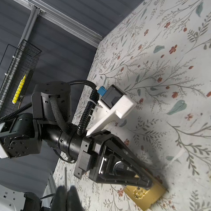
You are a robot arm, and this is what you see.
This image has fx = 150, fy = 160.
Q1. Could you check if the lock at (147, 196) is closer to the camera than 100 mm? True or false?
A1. false

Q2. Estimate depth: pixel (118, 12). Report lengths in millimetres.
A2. 677 mm

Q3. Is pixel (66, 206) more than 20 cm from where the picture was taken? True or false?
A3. false

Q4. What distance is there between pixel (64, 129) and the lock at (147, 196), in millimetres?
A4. 159 mm

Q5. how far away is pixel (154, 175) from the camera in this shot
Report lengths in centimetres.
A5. 26.5 cm

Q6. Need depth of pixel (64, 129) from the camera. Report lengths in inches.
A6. 10.2 in

